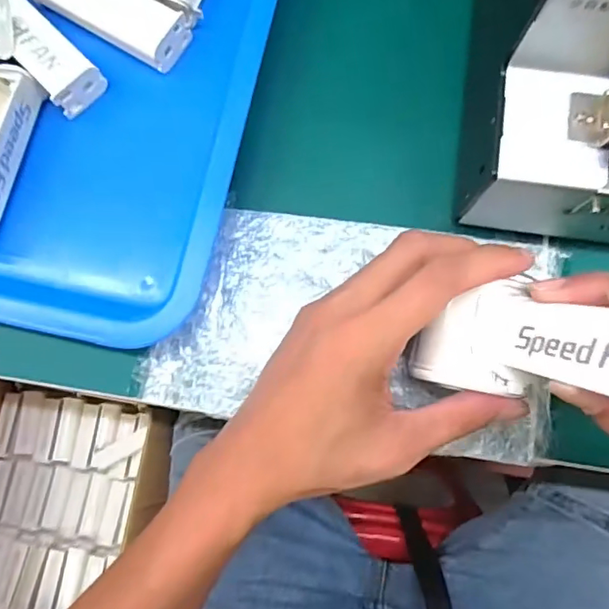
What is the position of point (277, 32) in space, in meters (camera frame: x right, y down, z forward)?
(-0.018, -0.183, 0.341)

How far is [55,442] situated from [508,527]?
727 millimetres

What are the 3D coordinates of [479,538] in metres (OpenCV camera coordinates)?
(0.169, 0.226, 0.522)

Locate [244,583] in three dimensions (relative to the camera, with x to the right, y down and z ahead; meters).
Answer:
(-0.051, 0.236, 0.465)

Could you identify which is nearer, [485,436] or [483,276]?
[483,276]

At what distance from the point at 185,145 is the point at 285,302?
143 mm

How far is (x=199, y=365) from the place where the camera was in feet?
0.976

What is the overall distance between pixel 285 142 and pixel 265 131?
0.014m

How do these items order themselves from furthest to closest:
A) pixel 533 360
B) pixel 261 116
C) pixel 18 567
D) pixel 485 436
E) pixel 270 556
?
pixel 18 567, pixel 270 556, pixel 261 116, pixel 485 436, pixel 533 360

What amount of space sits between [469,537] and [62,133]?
50.1 centimetres

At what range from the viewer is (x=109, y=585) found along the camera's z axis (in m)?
0.280

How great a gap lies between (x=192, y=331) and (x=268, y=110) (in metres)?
0.149

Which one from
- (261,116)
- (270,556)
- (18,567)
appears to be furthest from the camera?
(18,567)

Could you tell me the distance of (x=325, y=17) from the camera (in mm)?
345

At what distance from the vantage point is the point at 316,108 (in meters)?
0.336

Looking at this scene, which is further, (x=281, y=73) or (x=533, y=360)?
(x=281, y=73)

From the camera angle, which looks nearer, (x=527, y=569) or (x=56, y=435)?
(x=527, y=569)

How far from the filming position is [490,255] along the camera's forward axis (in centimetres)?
22.7

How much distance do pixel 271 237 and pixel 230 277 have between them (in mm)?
33

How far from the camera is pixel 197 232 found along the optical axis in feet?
0.901

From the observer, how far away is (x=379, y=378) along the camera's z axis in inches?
8.98

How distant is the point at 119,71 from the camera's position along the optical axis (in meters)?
0.328

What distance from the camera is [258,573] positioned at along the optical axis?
47.2cm
